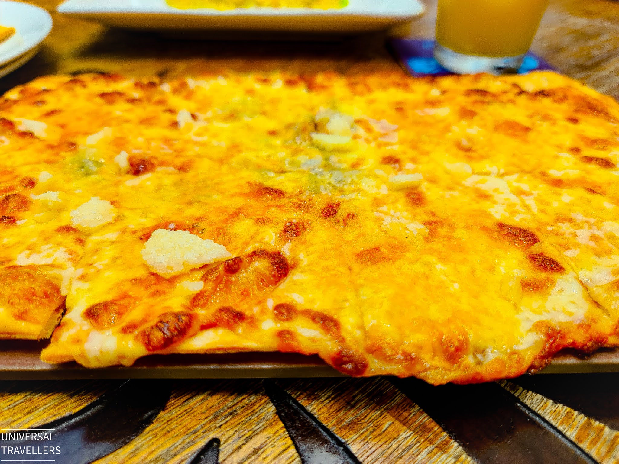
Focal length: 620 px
Between the white cheese chunk at 179,252 and the purple coaster, the one that comes first in depth is the white cheese chunk.
The real-world distance between the purple coaster at 429,65 and the white cheese chunk at 179,252 is approximately 0.26 m.
At full length, the white cheese chunk at 179,252 measures close to 0.03 m.
